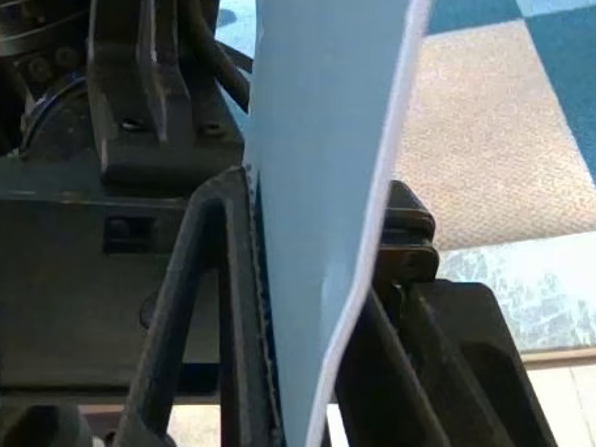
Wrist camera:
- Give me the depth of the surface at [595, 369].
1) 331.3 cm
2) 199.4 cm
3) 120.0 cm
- 3
